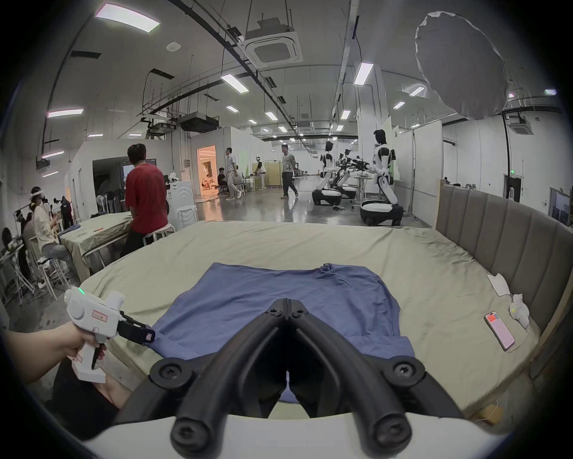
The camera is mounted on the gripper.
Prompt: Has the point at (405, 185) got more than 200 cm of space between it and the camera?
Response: yep

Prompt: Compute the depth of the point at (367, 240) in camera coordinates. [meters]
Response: 0.887 m or so.

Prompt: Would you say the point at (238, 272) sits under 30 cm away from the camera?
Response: nope

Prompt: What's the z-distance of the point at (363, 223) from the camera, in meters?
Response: Roughly 2.689 m from the viewpoint.

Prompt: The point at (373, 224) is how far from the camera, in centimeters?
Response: Looks like 254.2 cm.

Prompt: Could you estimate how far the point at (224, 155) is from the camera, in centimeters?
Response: Its depth is about 688.8 cm.

